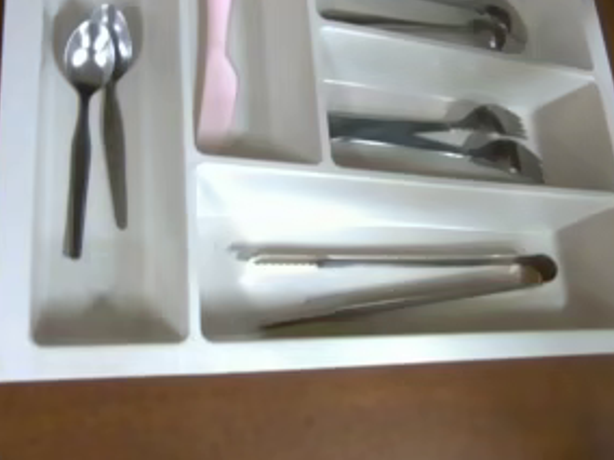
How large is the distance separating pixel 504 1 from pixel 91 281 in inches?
15.63

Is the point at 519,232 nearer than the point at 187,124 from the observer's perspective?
No

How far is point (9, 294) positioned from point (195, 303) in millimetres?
86

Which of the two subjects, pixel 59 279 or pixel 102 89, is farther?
pixel 102 89

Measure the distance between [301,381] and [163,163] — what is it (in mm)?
148

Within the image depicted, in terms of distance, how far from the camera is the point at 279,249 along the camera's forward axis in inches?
16.89

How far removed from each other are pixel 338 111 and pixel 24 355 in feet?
0.85

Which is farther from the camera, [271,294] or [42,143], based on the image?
[271,294]

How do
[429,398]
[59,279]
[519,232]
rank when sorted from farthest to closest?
[519,232]
[429,398]
[59,279]

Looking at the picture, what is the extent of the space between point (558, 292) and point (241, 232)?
246 mm

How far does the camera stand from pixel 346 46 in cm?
45.5

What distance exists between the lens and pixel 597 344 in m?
0.45

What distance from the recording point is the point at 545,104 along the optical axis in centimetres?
55.5

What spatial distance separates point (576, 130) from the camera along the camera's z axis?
53.8 centimetres

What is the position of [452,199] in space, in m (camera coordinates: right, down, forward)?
(0.095, -0.020, 0.452)

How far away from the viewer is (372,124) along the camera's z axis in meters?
0.48

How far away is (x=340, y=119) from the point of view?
1.549 ft

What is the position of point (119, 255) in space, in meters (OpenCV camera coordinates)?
(-0.102, 0.014, 0.391)

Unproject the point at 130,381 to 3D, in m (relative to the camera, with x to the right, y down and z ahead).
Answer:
(-0.092, 0.080, 0.374)

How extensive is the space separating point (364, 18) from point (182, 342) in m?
0.29

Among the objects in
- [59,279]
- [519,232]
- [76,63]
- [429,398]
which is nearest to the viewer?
[59,279]

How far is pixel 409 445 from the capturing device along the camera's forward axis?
0.43 m

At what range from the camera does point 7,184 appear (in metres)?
0.33
